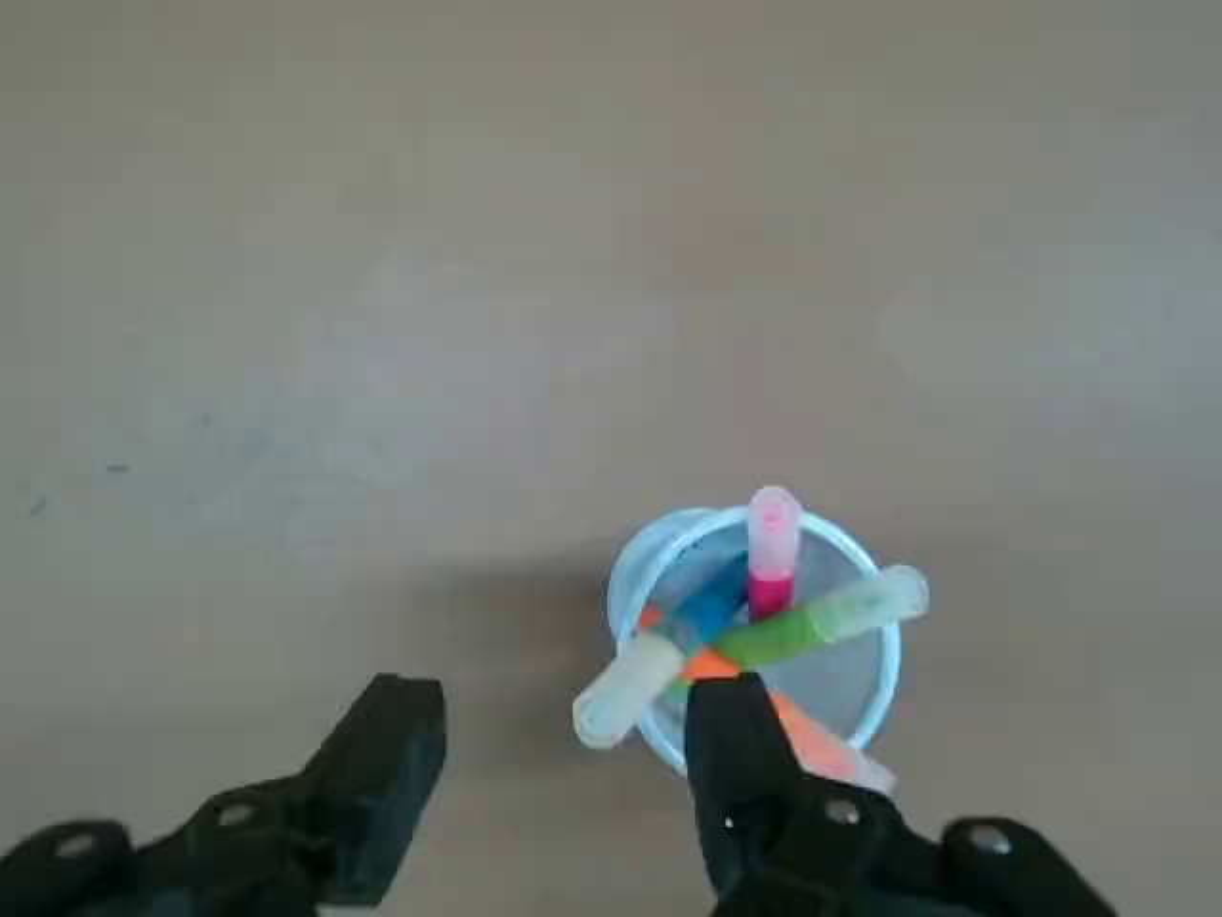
length the green pen located at x=881, y=600 please
(in millimetres) Roughly is fine.
Answer: 73 millimetres
Give your best guess for how wide the green pen located at x=881, y=600 is. (in millimetres) Roughly is fine.
Answer: 14 millimetres
Give an estimate of the distance between the pink pen located at x=774, y=514 and the green pen located at x=881, y=600. (in millimetres) Roughly is fine.
Answer: 44 millimetres
Say the depth of the green pen located at x=881, y=600. (in millimetres) Roughly is fine.
Answer: 220 millimetres
